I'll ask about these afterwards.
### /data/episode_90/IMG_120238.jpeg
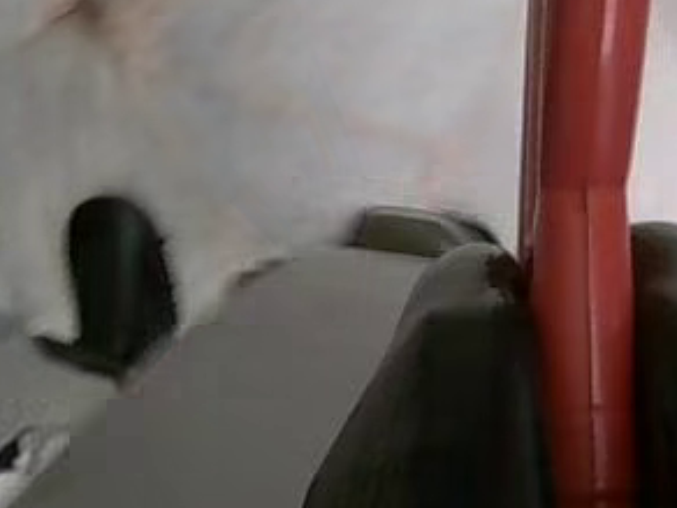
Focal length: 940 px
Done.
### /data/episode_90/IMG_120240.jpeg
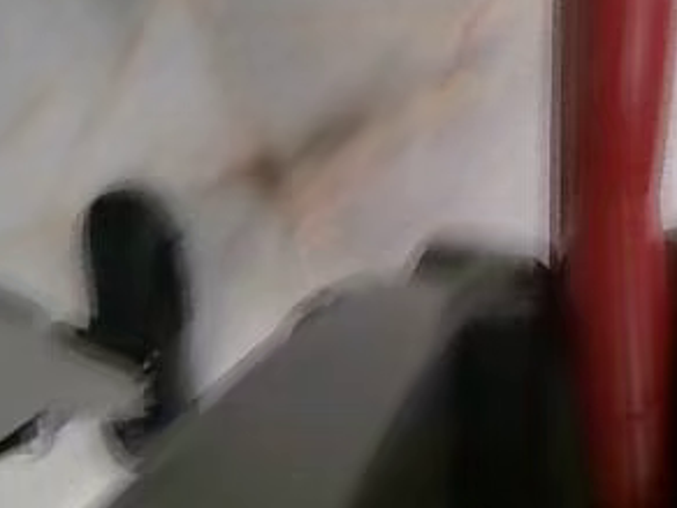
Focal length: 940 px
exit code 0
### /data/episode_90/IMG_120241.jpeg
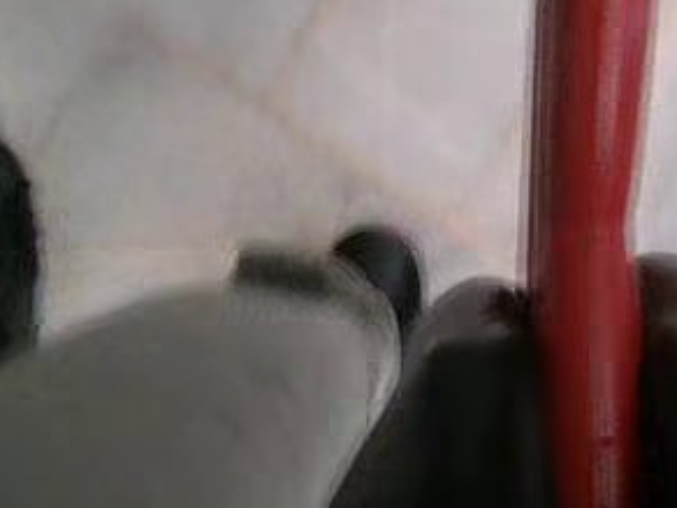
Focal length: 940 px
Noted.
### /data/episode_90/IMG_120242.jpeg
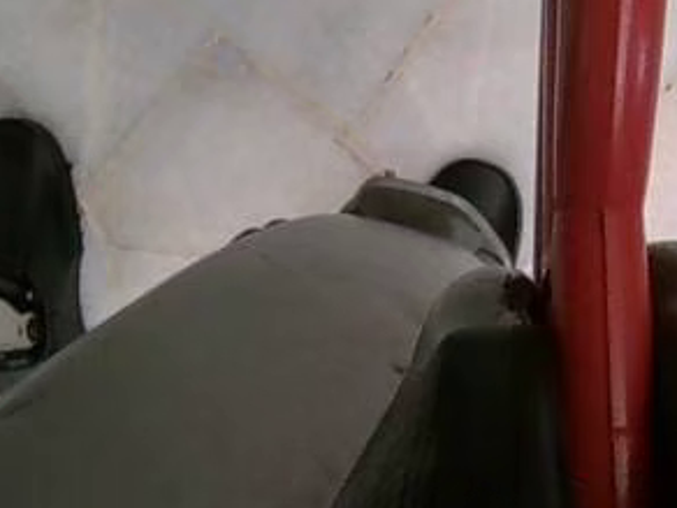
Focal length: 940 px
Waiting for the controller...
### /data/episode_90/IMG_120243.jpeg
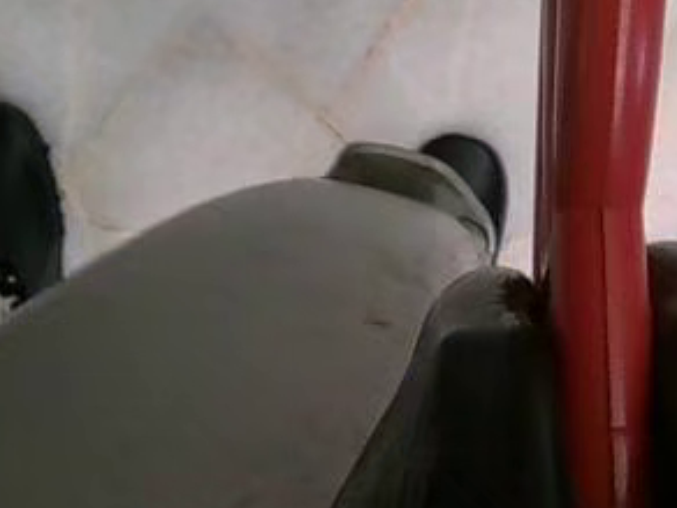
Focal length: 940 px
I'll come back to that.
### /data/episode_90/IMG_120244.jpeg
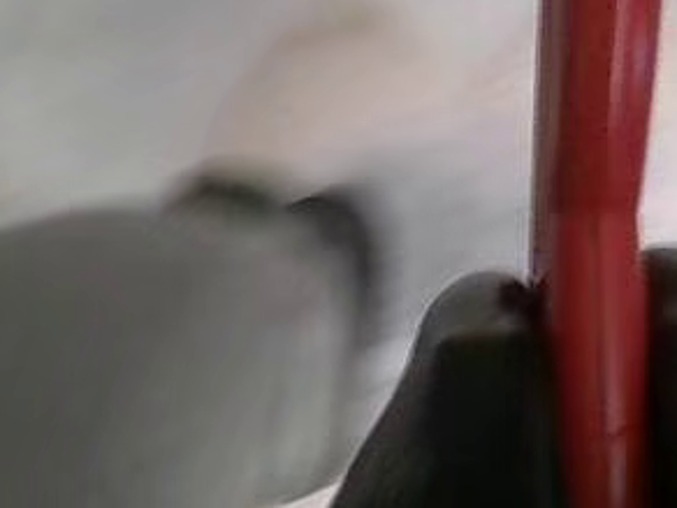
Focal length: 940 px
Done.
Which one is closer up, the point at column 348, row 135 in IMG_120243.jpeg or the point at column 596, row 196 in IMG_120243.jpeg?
The point at column 596, row 196 in IMG_120243.jpeg
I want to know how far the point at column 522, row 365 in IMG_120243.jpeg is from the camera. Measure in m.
0.069 metres
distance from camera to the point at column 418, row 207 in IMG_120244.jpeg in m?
0.591 metres
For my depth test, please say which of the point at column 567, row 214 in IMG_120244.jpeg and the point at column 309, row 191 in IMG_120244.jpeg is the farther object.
The point at column 309, row 191 in IMG_120244.jpeg
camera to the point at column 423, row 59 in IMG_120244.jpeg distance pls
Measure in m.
0.578 metres
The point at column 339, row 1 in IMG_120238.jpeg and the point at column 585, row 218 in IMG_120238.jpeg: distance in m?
0.564 metres
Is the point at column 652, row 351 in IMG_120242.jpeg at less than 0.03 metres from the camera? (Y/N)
N
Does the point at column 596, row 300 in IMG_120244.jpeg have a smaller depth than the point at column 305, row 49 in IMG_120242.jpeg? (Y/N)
Y
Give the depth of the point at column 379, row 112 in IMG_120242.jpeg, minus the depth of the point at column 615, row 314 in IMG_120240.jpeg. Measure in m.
0.533 metres
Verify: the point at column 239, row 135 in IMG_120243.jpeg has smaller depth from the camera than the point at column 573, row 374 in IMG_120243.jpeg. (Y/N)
N
